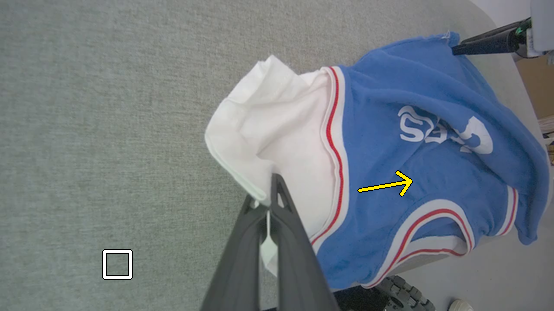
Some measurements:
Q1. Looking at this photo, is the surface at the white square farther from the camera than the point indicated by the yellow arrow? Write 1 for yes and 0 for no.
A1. 0

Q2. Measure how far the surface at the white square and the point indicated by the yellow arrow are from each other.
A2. 0.240 metres.

